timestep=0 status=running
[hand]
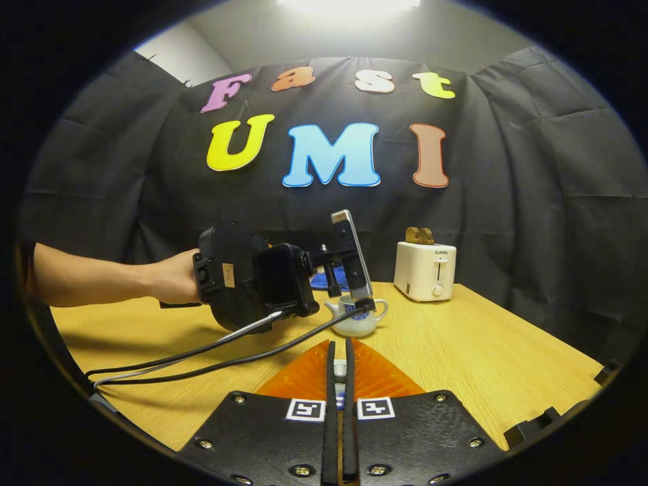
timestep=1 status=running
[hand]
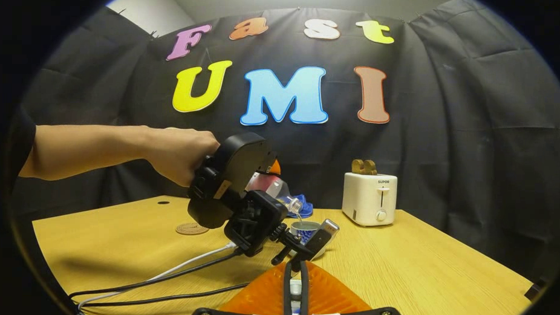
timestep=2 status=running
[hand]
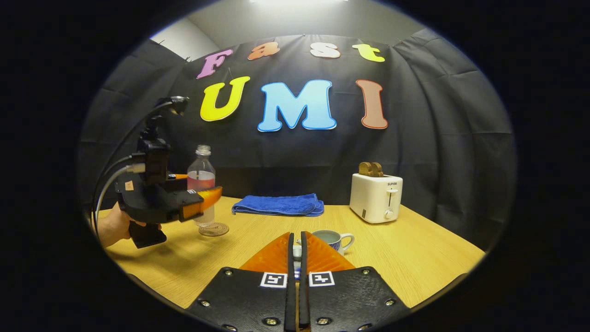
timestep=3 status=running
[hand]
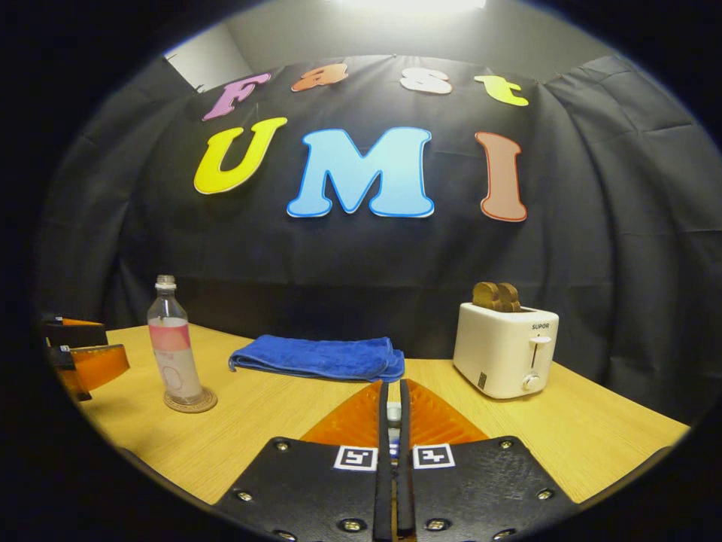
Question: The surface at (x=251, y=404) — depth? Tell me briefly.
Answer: 284 mm or so.

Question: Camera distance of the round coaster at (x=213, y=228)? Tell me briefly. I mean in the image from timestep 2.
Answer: Close to 346 mm.

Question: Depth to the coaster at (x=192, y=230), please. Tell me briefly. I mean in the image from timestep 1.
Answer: The camera is 433 mm from the coaster at (x=192, y=230).

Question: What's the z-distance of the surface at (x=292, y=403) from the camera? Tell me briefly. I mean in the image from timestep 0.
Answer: Estimated at 61 mm.

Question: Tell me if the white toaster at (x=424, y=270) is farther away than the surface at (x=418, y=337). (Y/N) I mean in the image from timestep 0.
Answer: Y

